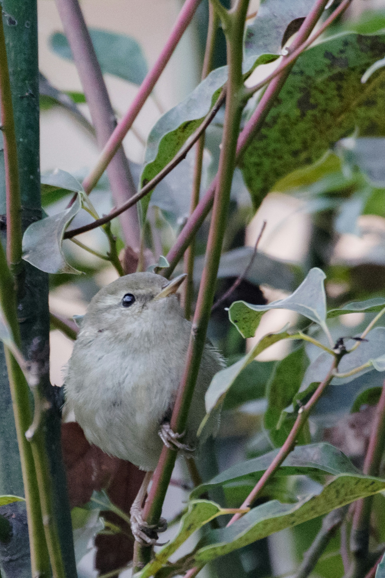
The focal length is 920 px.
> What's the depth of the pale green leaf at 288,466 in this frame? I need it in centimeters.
30.7 cm.
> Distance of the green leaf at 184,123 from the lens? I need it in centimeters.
29.9 cm.
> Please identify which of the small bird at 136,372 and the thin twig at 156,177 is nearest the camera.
The thin twig.
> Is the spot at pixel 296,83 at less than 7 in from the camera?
No.
